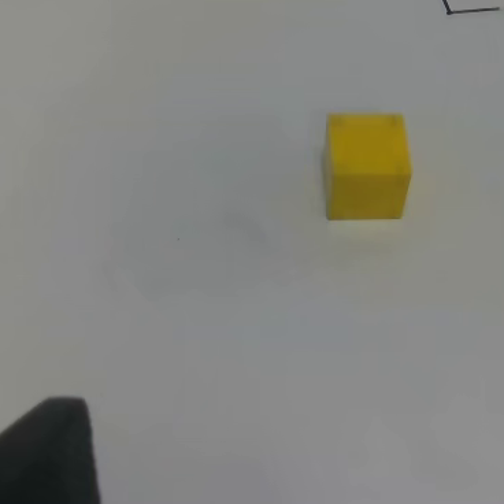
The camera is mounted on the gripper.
Seen through the front of a slide of this image, which side holds the yellow cube at (367, 165), left or right? right
With col = 1 - int(2 * x / width), which index would the yellow cube at (367, 165) get, column 1 or column 0? column 0
